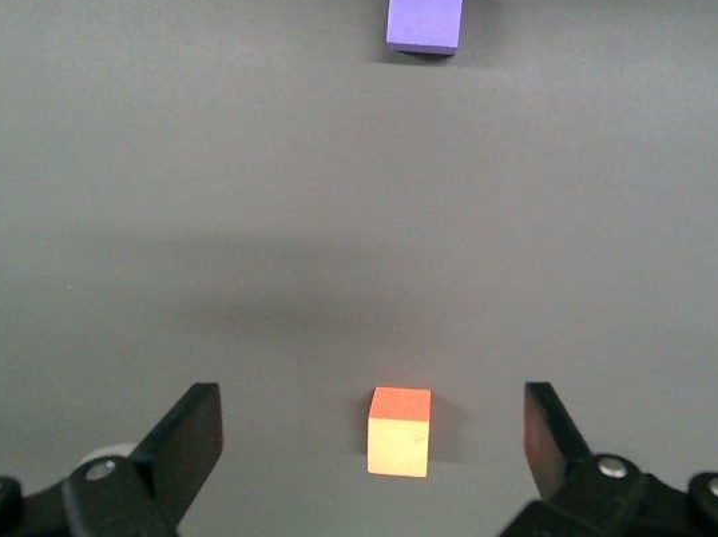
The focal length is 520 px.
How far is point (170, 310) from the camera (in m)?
0.57
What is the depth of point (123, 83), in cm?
52.8
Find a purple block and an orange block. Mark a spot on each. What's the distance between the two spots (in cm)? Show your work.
Purple block: pixel (424, 15), depth ≈ 43.9 cm
Orange block: pixel (397, 446), depth ≈ 51.6 cm
Difference across the image ≈ 40.3 cm
Depth difference = 51.6 - 43.9 = 7.7 cm
Distance = √(difference across the image² + depth difference²) = √(40.3² + 7.7²) = 41.0 cm
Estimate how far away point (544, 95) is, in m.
0.50
